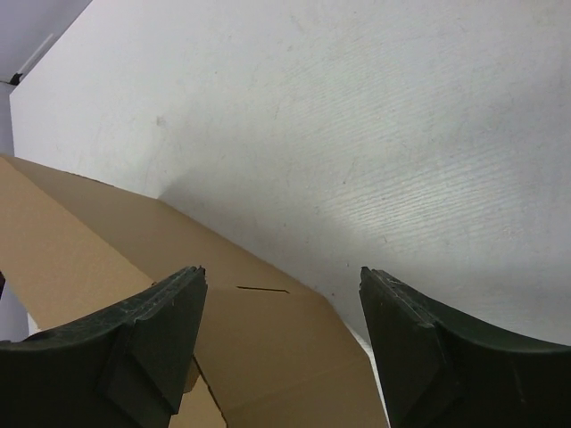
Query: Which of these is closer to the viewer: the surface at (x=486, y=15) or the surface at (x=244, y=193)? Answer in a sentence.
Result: Between the surface at (x=486, y=15) and the surface at (x=244, y=193), the one that comes first in depth is the surface at (x=486, y=15).
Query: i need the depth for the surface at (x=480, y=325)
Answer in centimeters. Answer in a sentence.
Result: The distance between the lens and the surface at (x=480, y=325) is 8.1cm.
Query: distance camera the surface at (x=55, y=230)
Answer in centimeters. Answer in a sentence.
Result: The surface at (x=55, y=230) is at a depth of 20.9cm.
